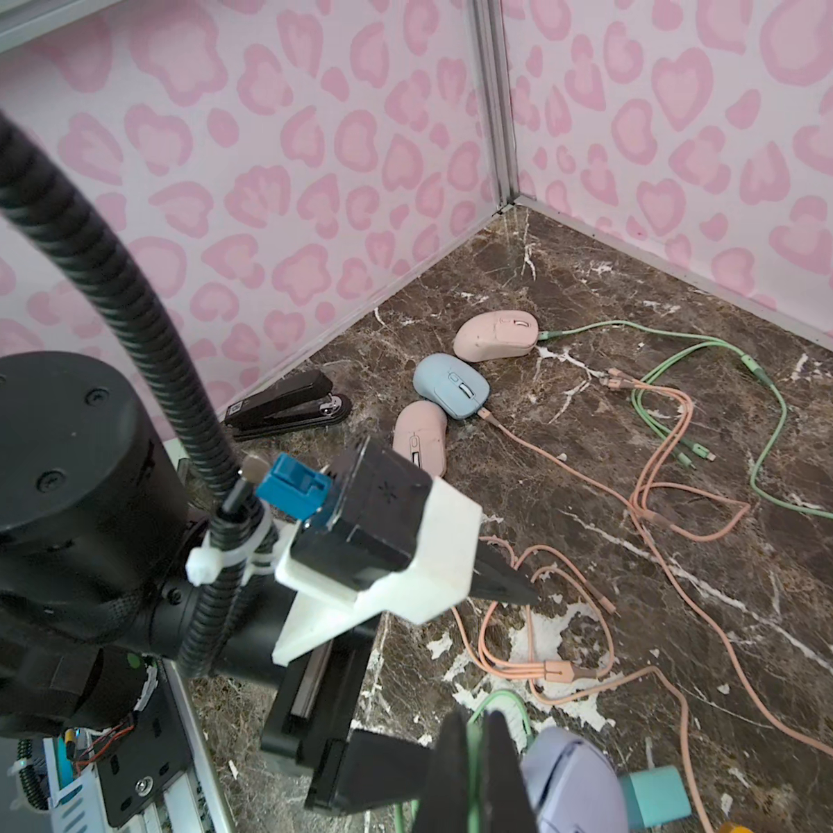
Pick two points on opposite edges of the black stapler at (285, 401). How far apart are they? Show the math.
Physical span ≈ 6.7 cm
Edges: (281, 379), (291, 431)
Span in the image = √((291 - 281)² + (431 - 379)²) = 53 px
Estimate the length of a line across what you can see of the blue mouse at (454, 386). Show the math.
Physical span ≈ 9.4 cm
Edges: (419, 363), (482, 405)
Span in the image = √((482 - 419)² + (405 - 363)²) = 76 px
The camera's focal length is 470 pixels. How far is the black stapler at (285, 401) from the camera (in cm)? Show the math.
Distance from the camera = focal length × physical span / span in the image = 470 × 6.7 / 53 = 59.4 cm
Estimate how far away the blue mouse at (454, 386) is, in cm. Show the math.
Distance from the camera = focal length × physical span / span in the image = 470 × 9.4 / 76 = 58.1 cm
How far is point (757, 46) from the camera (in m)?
0.44
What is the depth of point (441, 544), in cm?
13.4
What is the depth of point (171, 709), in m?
0.43
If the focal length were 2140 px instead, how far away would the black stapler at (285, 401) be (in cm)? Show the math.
Distance from the camera = focal length × physical span / span in the image = 2140 × 6.7 / 53 = 270.5 cm
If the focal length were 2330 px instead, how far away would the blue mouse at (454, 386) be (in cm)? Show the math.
Distance from the camera = focal length × physical span / span in the image = 2330 × 9.4 / 76 = 288.2 cm
